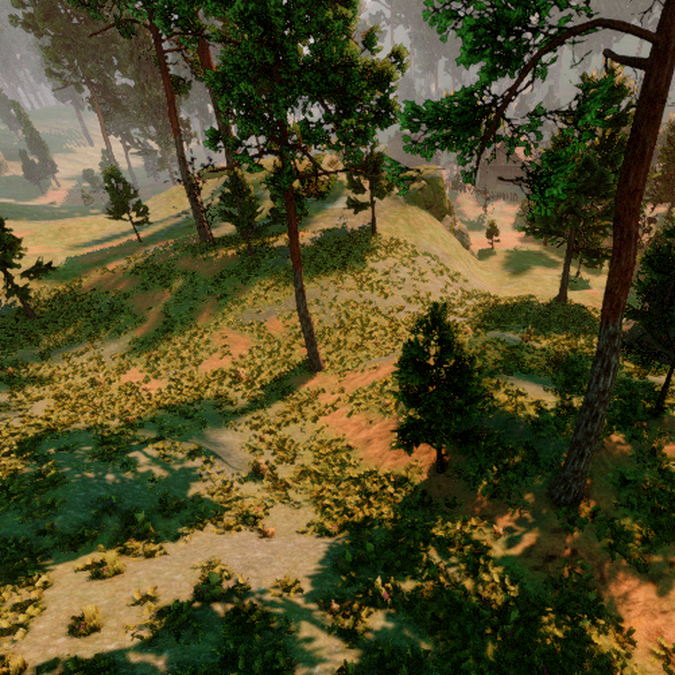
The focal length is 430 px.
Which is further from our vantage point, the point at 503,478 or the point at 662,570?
the point at 503,478

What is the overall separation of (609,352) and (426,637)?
720cm

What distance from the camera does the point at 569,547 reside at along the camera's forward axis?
1035 cm

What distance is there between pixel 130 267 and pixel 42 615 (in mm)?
29687

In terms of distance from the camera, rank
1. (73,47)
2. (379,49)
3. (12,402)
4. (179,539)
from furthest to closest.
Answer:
(73,47), (12,402), (379,49), (179,539)

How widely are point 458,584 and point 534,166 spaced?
30.3 ft

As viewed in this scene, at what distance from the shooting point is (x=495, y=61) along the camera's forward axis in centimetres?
667

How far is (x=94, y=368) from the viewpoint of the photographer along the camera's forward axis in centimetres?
2582

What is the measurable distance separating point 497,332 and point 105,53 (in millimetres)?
86092

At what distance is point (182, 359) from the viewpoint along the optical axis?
2620 cm

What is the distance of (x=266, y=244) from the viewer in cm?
3548

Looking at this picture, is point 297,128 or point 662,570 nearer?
point 662,570

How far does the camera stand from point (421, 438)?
11.9 m

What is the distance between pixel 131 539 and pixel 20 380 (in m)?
15.8

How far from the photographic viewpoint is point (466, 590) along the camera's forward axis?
952 centimetres

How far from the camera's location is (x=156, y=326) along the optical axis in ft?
94.6

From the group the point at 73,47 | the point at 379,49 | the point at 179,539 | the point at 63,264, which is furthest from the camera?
the point at 73,47

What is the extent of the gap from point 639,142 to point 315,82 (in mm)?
13038

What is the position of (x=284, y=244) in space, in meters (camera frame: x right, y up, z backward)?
(-4.04, 7.31, -35.61)

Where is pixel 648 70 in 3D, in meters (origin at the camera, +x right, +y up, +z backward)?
(4.91, 4.18, -6.69)

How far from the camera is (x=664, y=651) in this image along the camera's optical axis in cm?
810

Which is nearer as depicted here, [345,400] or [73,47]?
[345,400]

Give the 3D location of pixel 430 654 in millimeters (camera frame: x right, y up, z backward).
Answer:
(1884, -6397, -8144)
